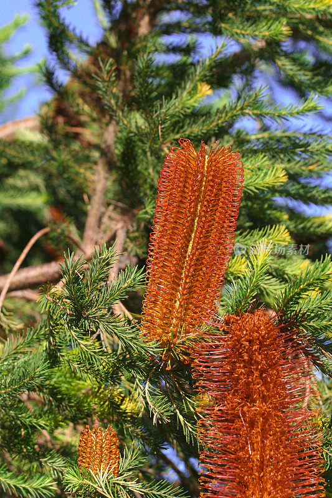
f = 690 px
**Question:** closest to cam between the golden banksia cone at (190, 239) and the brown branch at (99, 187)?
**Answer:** It looks like the golden banksia cone is nearer.

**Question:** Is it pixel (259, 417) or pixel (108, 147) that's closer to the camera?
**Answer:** Looks like pixel (259, 417).

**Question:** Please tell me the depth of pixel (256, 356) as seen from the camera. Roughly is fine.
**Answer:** The depth is 56cm.

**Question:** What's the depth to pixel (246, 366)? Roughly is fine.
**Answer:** That's 57cm.

